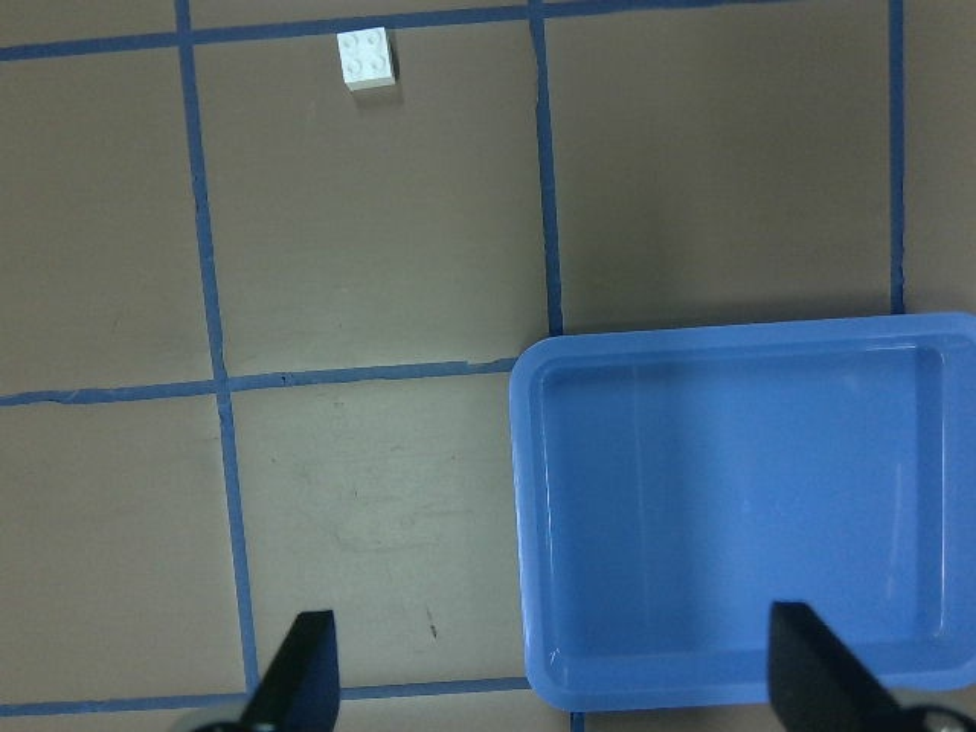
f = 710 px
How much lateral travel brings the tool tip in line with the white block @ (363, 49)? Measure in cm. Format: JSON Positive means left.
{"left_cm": 9.9}
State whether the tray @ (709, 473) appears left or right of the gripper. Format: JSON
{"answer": "right"}
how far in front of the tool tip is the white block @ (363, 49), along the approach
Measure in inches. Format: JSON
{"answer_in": 13.0}
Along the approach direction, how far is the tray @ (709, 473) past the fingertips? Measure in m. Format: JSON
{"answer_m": 0.343}
